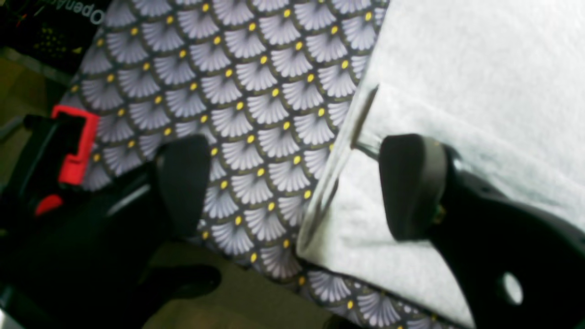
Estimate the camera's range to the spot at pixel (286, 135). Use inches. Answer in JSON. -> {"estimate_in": 7.3}
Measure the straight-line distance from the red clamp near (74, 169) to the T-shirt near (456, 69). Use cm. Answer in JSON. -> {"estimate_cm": 29.2}
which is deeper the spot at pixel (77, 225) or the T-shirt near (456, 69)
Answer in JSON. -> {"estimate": "T-shirt near (456, 69)"}
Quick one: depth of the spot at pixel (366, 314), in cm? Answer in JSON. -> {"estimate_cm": 18.0}
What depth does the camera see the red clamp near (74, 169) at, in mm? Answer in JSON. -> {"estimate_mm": 179}
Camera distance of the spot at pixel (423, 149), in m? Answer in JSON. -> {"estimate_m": 0.072}
